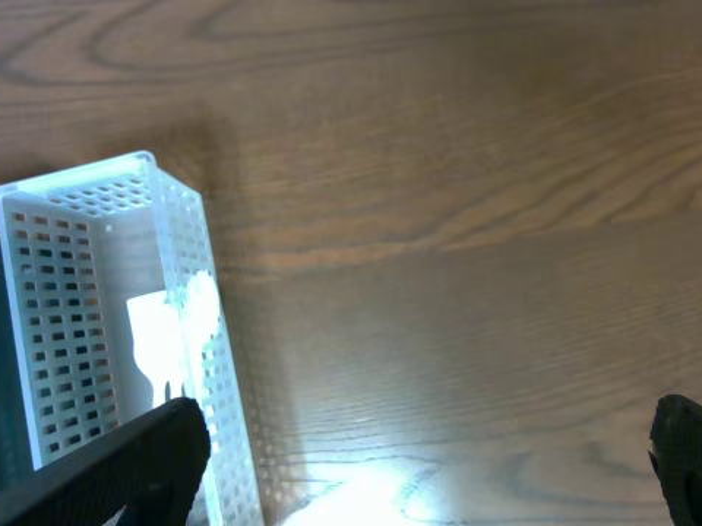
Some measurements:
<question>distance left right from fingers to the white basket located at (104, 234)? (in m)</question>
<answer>0.29 meters left.</answer>
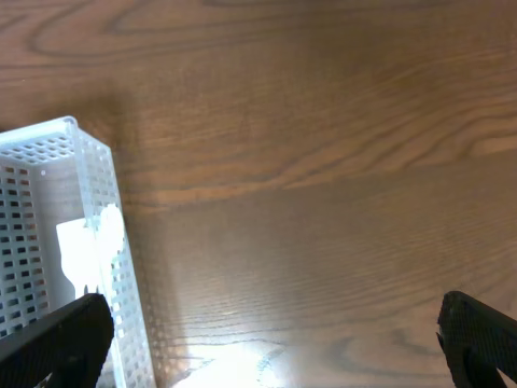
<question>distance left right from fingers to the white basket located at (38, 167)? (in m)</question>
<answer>0.29 meters left.</answer>
